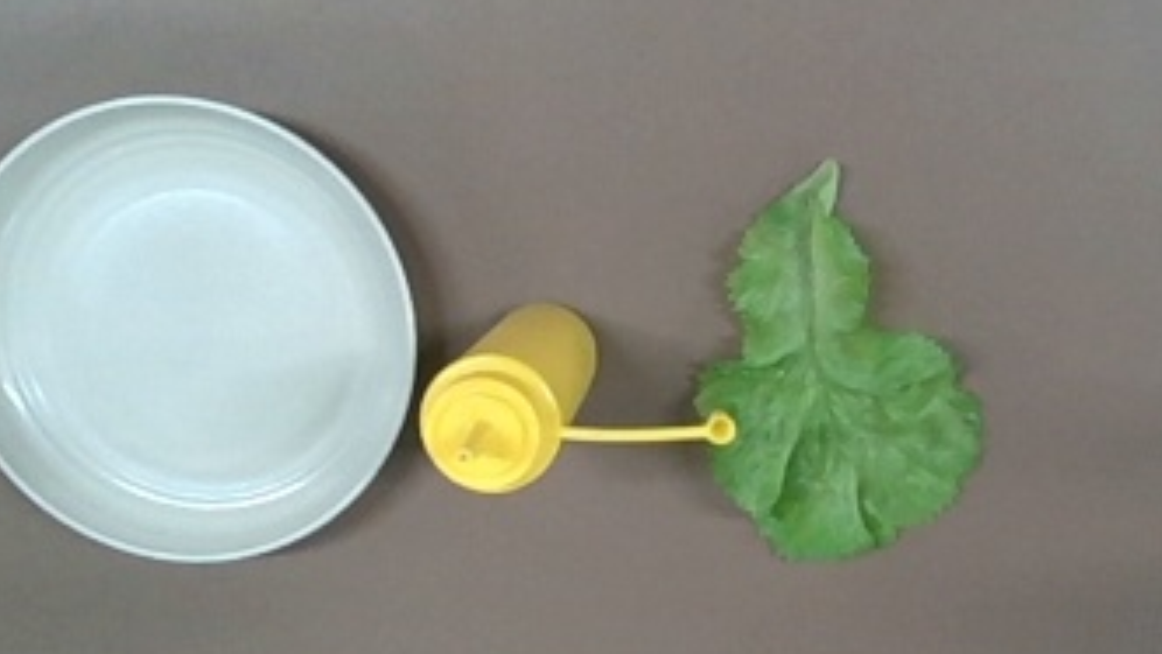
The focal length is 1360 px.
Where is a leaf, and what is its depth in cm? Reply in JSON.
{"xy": [859, 410], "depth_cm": 58.3}
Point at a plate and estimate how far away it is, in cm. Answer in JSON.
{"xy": [180, 340], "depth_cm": 58.5}
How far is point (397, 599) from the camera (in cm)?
61.3
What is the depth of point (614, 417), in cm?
59.7
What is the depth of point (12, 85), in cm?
56.9
